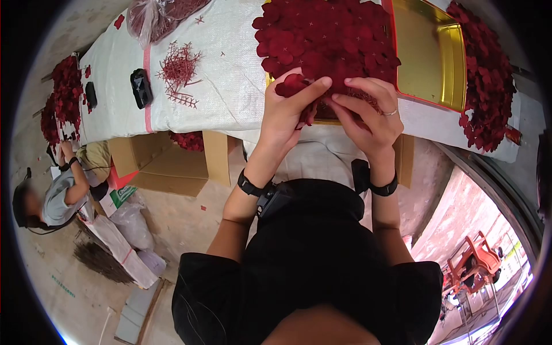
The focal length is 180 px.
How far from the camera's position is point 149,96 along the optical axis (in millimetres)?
327

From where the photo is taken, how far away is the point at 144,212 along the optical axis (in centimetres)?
145.2

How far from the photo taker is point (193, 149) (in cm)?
93.2

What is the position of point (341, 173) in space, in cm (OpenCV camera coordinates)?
(13.7, -0.2, 38.6)

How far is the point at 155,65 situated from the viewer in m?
0.298

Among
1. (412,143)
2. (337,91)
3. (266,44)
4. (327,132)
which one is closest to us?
(337,91)

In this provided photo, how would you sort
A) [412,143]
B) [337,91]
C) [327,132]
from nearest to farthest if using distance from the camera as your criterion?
[337,91]
[327,132]
[412,143]

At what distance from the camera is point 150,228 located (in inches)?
60.58

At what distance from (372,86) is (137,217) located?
199.0 cm

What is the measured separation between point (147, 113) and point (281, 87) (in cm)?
39.7

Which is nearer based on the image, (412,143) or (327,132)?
(327,132)

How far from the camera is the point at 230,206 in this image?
13.15 inches

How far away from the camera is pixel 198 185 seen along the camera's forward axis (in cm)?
68.0

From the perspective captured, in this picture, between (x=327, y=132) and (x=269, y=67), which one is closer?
(x=269, y=67)

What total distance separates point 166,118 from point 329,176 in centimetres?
41.6

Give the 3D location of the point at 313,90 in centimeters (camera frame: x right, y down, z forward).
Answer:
(3.7, -9.7, 18.6)

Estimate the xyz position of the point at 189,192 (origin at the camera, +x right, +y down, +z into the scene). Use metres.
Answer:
(-0.367, 0.071, 0.639)

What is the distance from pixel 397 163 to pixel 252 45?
783 mm

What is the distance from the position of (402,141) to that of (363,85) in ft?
2.107

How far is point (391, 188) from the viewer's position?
276mm

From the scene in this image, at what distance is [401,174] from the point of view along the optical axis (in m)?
0.705

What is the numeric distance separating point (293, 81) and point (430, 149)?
4.246 feet

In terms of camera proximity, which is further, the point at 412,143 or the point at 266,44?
the point at 412,143
